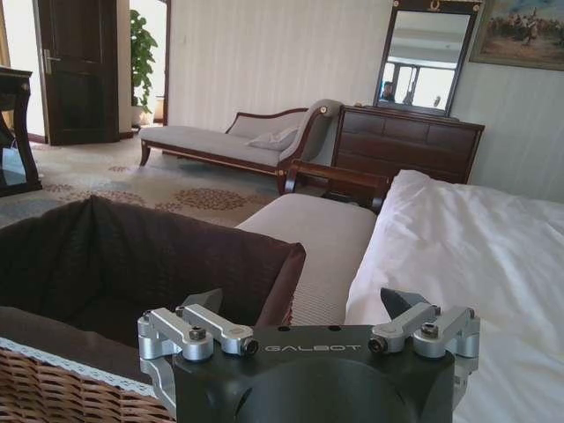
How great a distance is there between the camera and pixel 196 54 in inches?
147.51

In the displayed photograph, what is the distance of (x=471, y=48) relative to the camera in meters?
2.97

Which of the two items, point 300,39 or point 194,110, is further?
point 194,110

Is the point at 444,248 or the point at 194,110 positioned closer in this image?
the point at 444,248

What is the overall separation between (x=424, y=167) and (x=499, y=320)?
102.49 inches

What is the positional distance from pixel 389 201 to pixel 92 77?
4013 mm

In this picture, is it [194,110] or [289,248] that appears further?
[194,110]

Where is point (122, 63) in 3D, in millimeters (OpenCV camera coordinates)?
(-1987, -1904, 4283)

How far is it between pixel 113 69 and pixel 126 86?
1.299 ft

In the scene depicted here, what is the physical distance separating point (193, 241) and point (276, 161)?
2494 millimetres

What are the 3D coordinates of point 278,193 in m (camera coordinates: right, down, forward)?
(-0.039, -0.214, 3.244)

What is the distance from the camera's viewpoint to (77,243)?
606 millimetres

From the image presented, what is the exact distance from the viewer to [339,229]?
4.281ft

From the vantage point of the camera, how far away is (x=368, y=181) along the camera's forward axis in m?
1.65

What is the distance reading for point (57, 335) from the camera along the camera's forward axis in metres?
0.33

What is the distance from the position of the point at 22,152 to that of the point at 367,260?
100.81 inches

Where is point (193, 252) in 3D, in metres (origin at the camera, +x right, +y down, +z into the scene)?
(-0.159, 0.064, 0.616)

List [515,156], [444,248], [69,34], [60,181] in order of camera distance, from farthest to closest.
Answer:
[69,34]
[515,156]
[60,181]
[444,248]

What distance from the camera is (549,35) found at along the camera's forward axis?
278.8 centimetres

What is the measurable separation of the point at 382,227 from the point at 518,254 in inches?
11.80

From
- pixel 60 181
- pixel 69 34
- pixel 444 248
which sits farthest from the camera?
pixel 69 34

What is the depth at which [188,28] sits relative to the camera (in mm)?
3698

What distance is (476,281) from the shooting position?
0.62m
